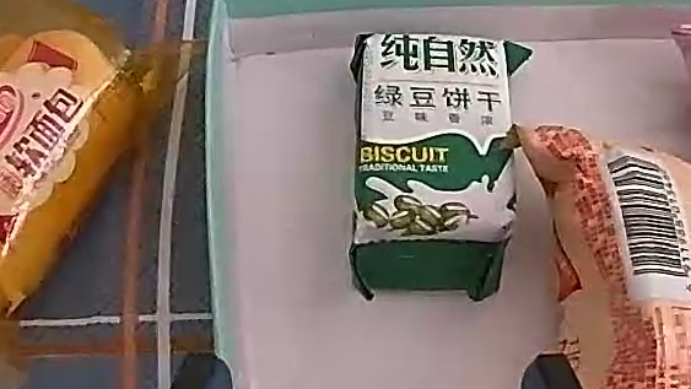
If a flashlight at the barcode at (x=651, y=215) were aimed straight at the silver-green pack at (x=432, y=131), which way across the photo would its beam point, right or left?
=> left
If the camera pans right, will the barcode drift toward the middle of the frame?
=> yes
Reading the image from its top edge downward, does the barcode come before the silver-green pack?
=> no
